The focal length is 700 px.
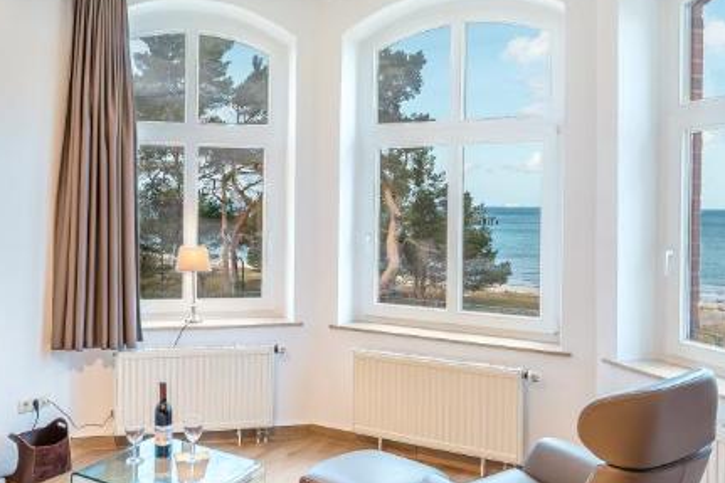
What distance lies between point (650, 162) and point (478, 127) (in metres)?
0.95

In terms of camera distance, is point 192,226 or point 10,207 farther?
point 192,226

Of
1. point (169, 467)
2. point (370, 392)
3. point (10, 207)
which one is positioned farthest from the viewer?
point (370, 392)

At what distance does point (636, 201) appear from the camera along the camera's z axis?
3691 millimetres

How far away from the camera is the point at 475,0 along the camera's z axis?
4.26 m

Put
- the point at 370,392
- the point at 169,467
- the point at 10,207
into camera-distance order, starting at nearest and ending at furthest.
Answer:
the point at 169,467, the point at 10,207, the point at 370,392

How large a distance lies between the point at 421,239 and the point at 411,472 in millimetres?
1823

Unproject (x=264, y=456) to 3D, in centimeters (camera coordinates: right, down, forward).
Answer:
(-59, 122, 405)

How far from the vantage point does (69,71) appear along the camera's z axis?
3703 mm

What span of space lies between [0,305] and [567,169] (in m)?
3.03

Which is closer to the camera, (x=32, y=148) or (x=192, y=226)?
(x=32, y=148)

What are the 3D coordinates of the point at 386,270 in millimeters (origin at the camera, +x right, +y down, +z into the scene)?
(105, 169, 4549)

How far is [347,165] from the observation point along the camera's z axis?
175 inches

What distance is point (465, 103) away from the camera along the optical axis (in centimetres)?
434

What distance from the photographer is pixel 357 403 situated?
4216mm

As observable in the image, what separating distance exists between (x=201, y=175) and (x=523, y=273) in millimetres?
2023

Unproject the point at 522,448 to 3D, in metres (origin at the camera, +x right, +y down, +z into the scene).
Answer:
(0.77, 1.05, 3.88)

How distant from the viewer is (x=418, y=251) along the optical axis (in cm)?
448

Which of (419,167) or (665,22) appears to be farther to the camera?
(419,167)

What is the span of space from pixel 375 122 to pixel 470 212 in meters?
0.82

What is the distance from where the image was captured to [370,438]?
14.2 feet

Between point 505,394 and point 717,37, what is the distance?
1.98m

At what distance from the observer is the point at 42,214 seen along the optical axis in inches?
144
